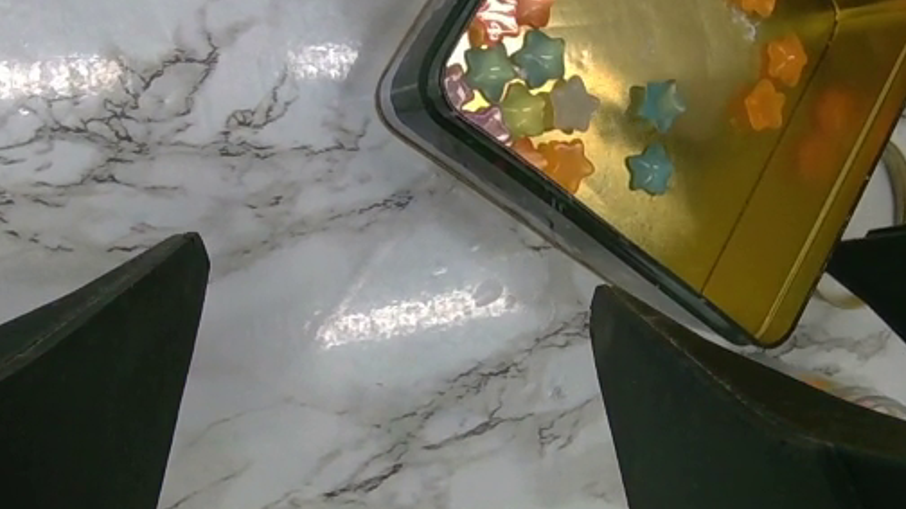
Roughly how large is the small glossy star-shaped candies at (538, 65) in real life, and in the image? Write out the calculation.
Physical size ≈ 2.1 cm
Edge pixels: (538, 31), (538, 87)
Apparent size = 87 - 31 = 56 px
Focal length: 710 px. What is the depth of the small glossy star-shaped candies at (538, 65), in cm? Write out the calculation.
Depth = focal length × physical size / apparent size = 710 × 2.1 / 56 = 26.6 cm
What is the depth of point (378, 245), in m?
0.253
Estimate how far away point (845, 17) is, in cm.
31.5
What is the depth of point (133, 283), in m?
0.125
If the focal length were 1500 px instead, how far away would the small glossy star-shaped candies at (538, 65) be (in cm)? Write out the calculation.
Depth = focal length × physical size / apparent size = 1500 × 2.1 / 56 = 56.2 cm
